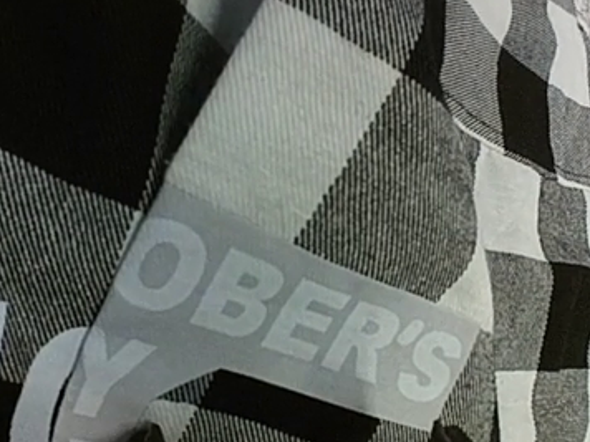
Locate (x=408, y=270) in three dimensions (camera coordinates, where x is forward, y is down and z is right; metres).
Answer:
(0.108, 0.010, 0.022)

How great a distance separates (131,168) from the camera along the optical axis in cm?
8.7

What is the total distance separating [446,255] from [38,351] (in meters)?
0.079

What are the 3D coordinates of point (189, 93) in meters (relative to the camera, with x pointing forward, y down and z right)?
(0.094, -0.022, -0.018)

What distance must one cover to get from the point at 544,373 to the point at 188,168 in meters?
0.154

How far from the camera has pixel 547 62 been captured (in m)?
0.204

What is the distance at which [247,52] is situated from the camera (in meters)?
0.089

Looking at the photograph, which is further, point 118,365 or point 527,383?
point 527,383

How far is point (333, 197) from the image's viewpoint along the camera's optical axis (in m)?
0.099

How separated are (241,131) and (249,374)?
43 millimetres

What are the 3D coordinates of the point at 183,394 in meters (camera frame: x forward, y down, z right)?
(0.094, 0.031, -0.019)

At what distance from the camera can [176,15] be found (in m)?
0.089

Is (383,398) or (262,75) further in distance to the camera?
(383,398)

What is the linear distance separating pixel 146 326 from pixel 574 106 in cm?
20.6

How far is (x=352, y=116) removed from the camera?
0.097 metres

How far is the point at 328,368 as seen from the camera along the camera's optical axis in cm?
10.4

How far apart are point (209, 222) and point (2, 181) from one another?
0.034 metres

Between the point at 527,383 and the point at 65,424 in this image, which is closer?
the point at 65,424

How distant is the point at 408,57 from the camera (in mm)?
100

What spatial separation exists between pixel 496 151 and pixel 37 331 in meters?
0.148

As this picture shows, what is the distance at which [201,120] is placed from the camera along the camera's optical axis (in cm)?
8.8

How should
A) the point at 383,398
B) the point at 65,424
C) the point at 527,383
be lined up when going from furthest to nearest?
the point at 527,383 → the point at 383,398 → the point at 65,424

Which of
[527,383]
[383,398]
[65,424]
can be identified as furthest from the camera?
[527,383]
